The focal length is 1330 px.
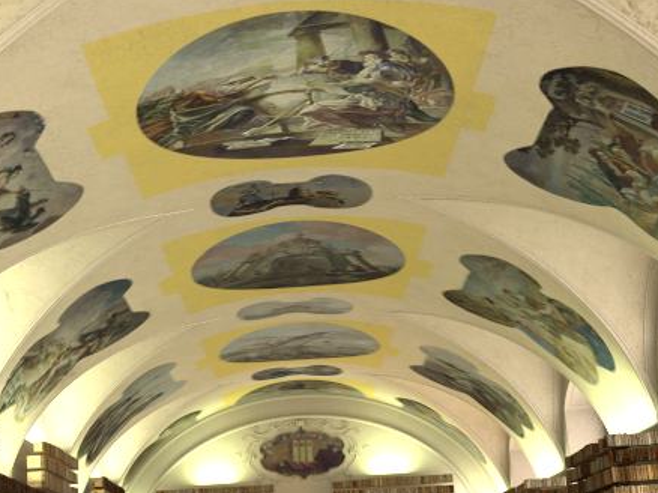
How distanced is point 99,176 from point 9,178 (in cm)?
170

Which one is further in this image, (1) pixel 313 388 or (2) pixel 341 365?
(1) pixel 313 388

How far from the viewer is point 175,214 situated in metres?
19.8

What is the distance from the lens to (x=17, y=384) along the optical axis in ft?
73.3

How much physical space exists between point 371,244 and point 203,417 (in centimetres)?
1725

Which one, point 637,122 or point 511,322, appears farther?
point 511,322

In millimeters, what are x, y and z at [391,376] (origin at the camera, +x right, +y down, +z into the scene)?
(1599, 3374, 34675)

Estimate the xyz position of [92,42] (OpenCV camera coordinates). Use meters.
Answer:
(-2.42, -2.08, 13.57)

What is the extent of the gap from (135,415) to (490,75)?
19.4 m

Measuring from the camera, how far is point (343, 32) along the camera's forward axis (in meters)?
14.5

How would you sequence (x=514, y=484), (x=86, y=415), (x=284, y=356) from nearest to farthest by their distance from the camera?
(x=86, y=415) → (x=284, y=356) → (x=514, y=484)

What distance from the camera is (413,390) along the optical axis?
35818 millimetres

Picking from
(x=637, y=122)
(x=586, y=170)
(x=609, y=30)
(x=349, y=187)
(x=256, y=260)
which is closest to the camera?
(x=609, y=30)

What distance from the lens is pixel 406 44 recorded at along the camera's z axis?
1473 cm

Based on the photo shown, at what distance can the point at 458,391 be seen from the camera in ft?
108

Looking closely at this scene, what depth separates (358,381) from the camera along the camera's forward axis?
3643 centimetres

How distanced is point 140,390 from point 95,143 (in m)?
15.1

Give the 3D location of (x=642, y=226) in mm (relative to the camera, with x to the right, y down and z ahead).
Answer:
(3955, -244, 17399)

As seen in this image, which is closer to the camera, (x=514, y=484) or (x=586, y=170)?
(x=586, y=170)

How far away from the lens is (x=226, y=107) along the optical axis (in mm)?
16270

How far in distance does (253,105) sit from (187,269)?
713 cm

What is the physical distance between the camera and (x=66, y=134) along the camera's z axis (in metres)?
15.4

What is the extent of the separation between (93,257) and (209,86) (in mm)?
5686
